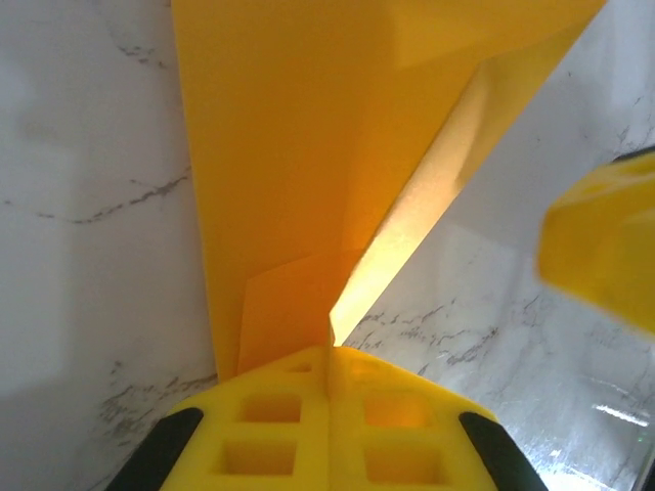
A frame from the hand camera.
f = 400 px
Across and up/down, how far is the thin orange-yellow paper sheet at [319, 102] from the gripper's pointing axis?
0.003 m to the left; 0.057 m up
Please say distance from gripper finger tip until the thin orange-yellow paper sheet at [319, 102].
0.061 m
